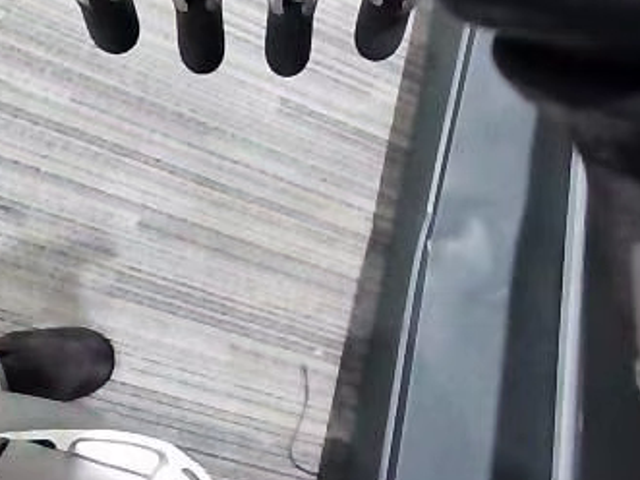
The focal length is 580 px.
further back: the point at <387, 192> or the point at <215, 453>: the point at <387, 192>
the point at <513, 355> depth estimate: 0.572 meters
the point at <387, 192> to the point at <215, 453> straight line: 0.344 meters
Euclidean distance the point at <300, 250> to the point at <349, 432>: 0.197 meters
distance between the point at <174, 239> and the point at <513, 355>: 0.343 meters
the point at <174, 239> camera depth: 0.601 meters
the point at <300, 250> camera distance: 0.655 meters
